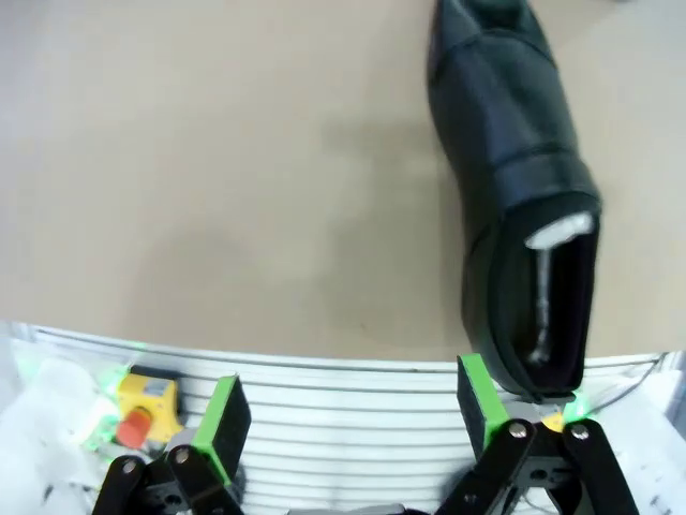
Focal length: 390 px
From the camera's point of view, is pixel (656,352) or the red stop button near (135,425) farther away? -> the red stop button near (135,425)
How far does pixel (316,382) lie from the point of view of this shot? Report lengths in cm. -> around 44.7 centimetres
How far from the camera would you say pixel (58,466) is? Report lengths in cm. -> around 33.2 centimetres
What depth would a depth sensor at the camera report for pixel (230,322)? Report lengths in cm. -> around 27.9 centimetres
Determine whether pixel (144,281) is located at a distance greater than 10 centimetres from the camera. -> yes
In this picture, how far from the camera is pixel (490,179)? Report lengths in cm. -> around 18.0 centimetres
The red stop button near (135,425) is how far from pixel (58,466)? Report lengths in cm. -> around 13.0 centimetres
